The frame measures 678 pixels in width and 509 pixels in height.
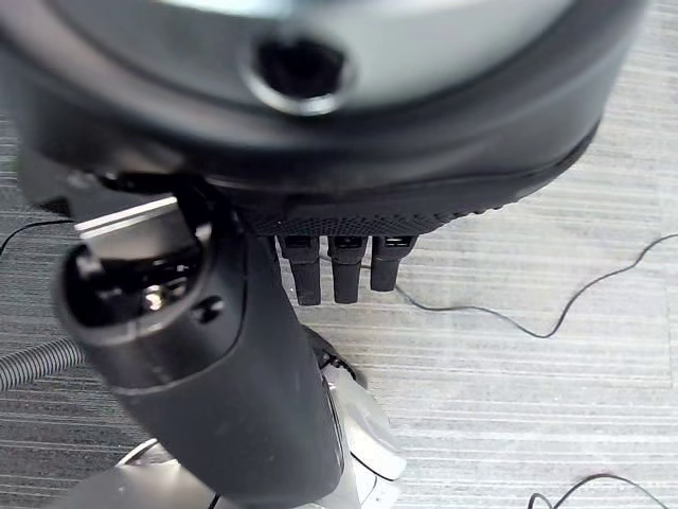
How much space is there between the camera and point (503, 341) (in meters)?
0.606

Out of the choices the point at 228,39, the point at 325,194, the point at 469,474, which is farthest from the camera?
the point at 469,474

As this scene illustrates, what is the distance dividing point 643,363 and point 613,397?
0.284 feet

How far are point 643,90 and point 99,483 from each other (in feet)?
3.277

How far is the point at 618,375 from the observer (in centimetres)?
60.0

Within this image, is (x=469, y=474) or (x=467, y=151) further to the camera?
(x=469, y=474)

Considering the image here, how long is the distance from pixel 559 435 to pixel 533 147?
0.731 metres

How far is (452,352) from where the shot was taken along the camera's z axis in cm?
60.6

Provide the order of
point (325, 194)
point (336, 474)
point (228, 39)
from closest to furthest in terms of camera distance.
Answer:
point (228, 39) → point (325, 194) → point (336, 474)

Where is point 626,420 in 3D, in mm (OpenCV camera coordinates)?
(540, 288, 595)

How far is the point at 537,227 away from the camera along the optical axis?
619 mm

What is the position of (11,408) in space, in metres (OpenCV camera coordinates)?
(-0.636, 0.276, 0.610)

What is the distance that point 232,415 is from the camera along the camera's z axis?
0.209ft

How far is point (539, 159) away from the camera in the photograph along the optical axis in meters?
0.067

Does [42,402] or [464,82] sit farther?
[42,402]

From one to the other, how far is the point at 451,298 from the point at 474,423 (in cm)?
23.4

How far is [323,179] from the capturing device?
0.060 meters

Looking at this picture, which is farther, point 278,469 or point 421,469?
point 421,469

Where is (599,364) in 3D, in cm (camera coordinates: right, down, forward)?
(49.1, 18.4, 60.2)

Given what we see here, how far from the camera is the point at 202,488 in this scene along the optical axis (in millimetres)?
160

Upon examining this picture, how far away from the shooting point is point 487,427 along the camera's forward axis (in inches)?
23.49

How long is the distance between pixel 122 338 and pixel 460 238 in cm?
63.5

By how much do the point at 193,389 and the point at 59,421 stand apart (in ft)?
2.618
